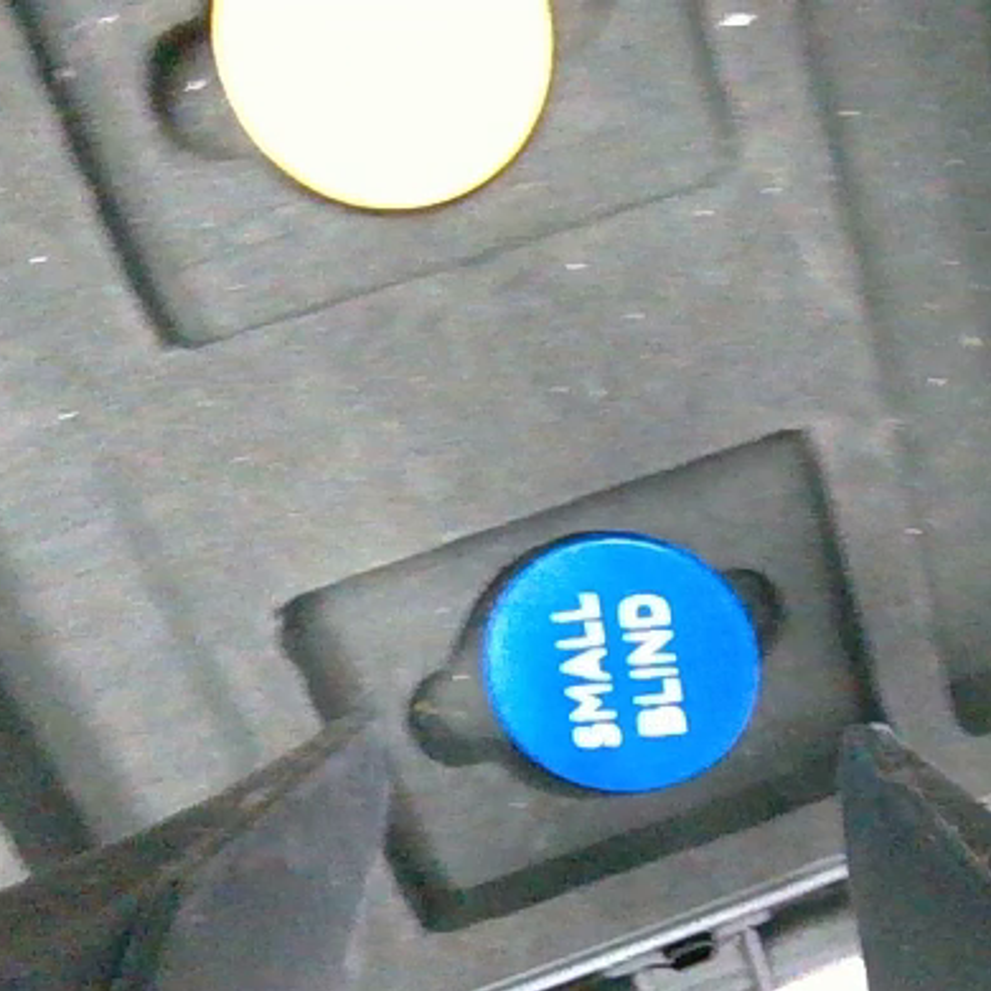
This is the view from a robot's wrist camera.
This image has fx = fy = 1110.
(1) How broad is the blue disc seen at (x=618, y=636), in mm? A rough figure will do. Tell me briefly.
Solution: roughly 48 mm
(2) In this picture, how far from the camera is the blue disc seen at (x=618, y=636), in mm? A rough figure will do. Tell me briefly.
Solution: Close to 192 mm.
